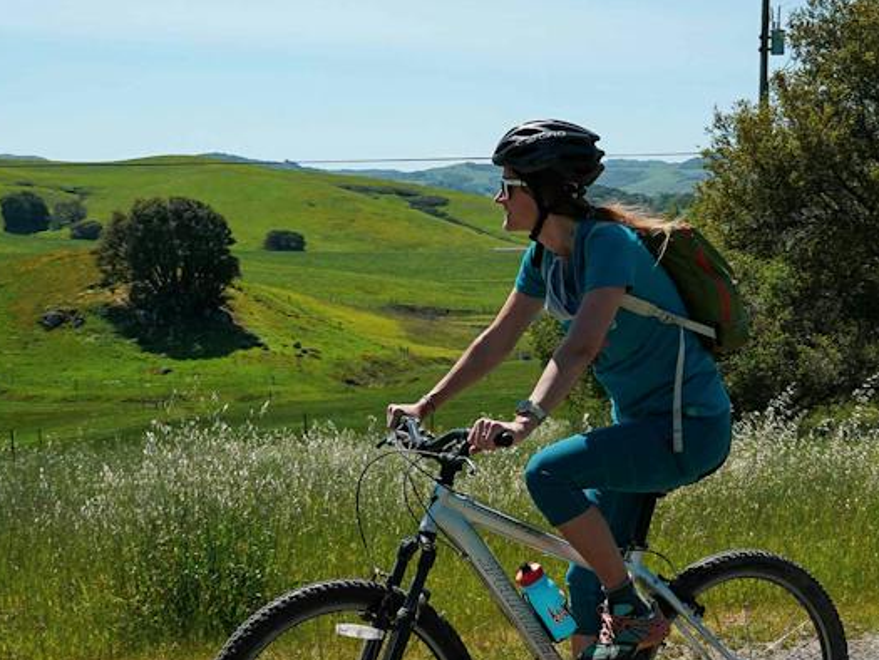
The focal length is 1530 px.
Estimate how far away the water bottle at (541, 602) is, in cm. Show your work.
Opposite edges: (523, 564), (570, 638)
Actual size ≈ 27.0 cm
Apparent size = √((570 − 523)² + (638 − 564)²) = 88 px
Depth = focal length × actual size ÷ apparent size = 1530 × 27.0 ÷ 88 = 469.4 cm
